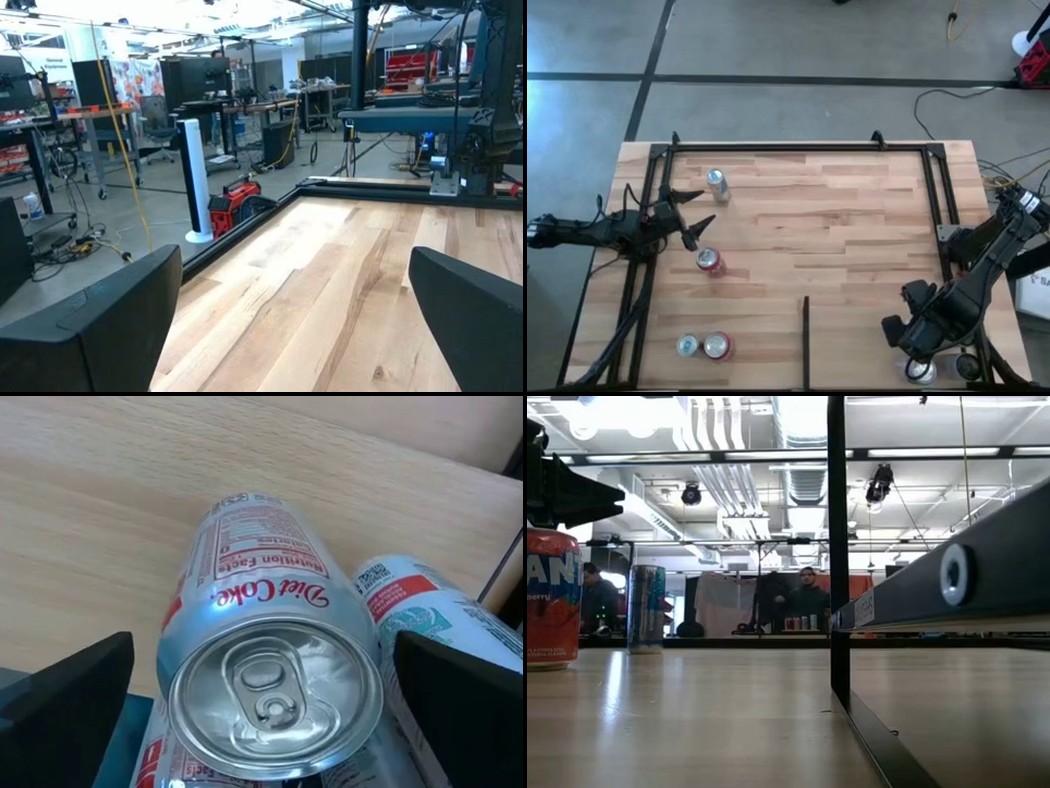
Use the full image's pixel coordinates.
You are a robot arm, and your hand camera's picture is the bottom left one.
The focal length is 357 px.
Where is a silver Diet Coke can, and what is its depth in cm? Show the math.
Pixel: (271, 669)
Edges: (159, 646), (374, 625)
Size in the image = sqrt((374 - 159)^2 + (646 - 625)^2) = 216 px
Real size: about 5.8 cm
Distance = focal length * real size / size in the image = 357 * 5.8 / 216 = 9.6 cm
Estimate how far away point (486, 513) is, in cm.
19.5
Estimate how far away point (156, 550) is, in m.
0.201
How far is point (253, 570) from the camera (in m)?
0.094
